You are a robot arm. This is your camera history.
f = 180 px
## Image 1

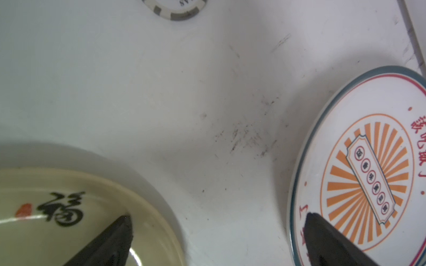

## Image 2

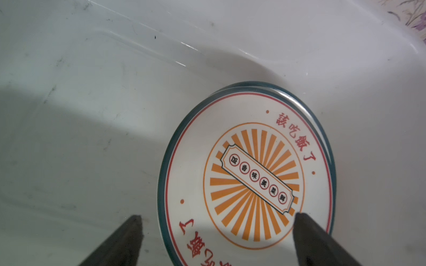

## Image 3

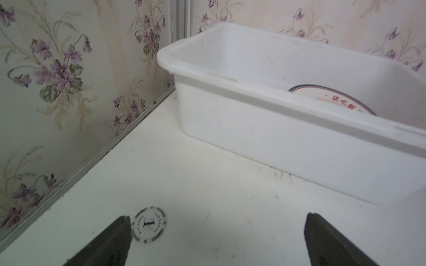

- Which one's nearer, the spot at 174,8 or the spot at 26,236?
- The spot at 26,236
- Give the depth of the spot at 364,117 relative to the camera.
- 180 millimetres
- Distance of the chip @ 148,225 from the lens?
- 231 millimetres
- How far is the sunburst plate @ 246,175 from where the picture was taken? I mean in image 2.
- 179 millimetres
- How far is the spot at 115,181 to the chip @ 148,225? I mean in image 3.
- 83 millimetres
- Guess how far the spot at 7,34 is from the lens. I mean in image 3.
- 197 millimetres
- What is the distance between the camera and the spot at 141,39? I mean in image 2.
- 235 millimetres
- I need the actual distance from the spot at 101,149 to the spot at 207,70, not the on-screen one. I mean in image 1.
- 70 millimetres
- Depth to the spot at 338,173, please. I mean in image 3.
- 248 millimetres
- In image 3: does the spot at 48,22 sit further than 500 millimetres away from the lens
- No
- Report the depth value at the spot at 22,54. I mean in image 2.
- 193 millimetres
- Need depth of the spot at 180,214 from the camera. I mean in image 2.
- 154 millimetres
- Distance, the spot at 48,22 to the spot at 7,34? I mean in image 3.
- 45 millimetres
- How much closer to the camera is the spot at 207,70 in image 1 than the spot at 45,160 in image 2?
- 84 millimetres
